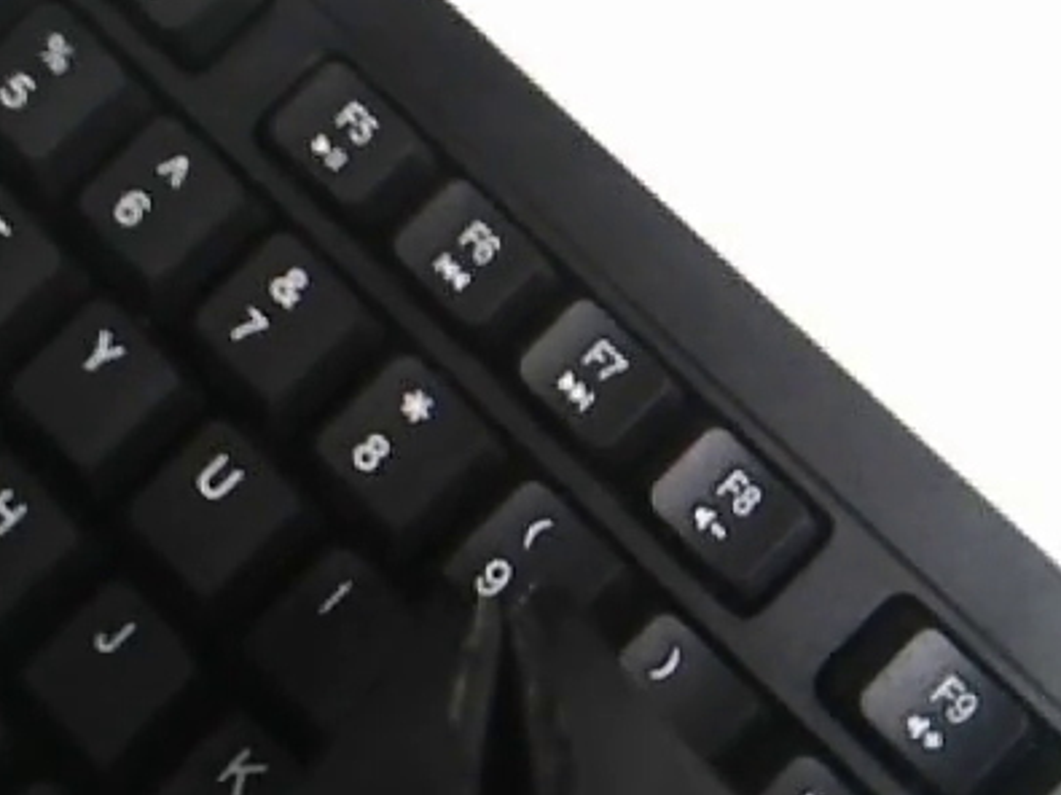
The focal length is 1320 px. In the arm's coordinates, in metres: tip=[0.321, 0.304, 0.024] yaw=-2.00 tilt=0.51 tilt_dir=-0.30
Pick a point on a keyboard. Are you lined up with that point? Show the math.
Keyboard: at (138, 310)
Where the gripper would land: (506, 738)
Gap right in the image ~ -0.041 m
Gap up in the image ~ 0.045 m
Image right, in the arm's axes = (cos(yaw), sin(yaw)) = (cos(-2.00), sin(-2.00)) = (-0.416, -0.909)
Image up, in the arm's axes = (-sin(yaw), cos(yaw)) = (0.909, -0.416)
Move = gap right * image right + gap up * image up = -0.041 * (-0.416, -0.909) + 0.045 * (0.909, -0.416) = (0.058, 0.019) m
New position = tip + move = (0.321, 0.304) + (0.058, 0.019) = (0.379, 0.323) m
Length of the move = sqrt(0.058**2 + 0.019**2) = 0.061 m
Lined up (within 0.02 m)? 0.061 >= 0.02, so no
